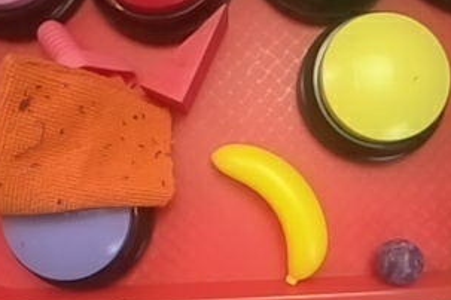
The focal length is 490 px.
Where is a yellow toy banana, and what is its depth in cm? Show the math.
Location: (277, 205)
Opposite edges: (243, 145), (319, 267)
Size in the image = √((319 − 243)² + (267 − 145)²) = 144 px
True size ≈ 8.2 cm
Depth = focal length × true size ÷ size in the image = 490 × 8.2 ÷ 144 = 27.9 cm
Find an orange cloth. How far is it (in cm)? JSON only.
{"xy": [70, 138], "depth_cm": 23.6}
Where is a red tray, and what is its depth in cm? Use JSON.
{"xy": [237, 274], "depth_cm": 29.1}
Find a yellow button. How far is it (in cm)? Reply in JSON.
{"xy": [380, 79], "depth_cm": 25.9}
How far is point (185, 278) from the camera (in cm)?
29.1
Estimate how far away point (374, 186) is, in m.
0.293
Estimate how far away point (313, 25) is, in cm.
29.6
